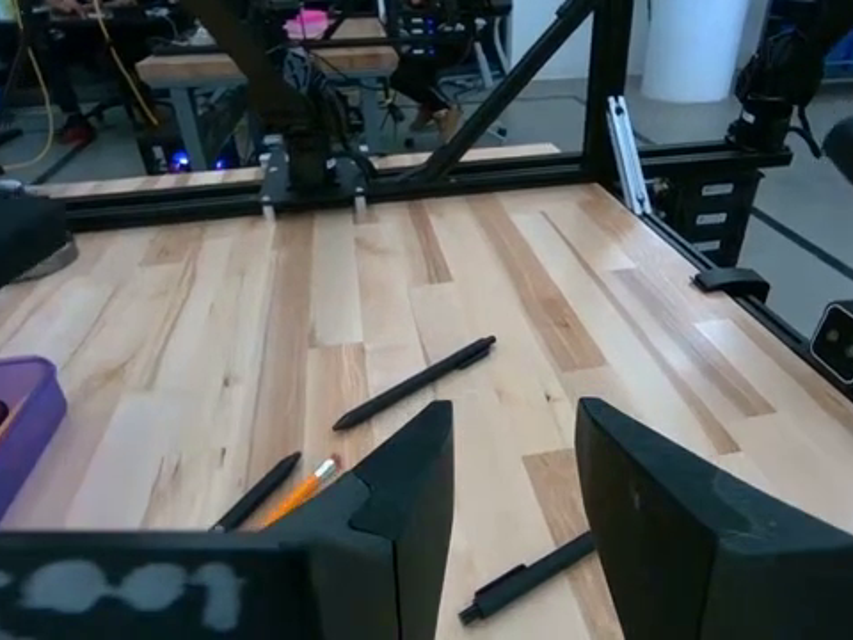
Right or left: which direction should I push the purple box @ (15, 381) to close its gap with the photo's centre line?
Right.
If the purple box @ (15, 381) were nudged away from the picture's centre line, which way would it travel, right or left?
Left.
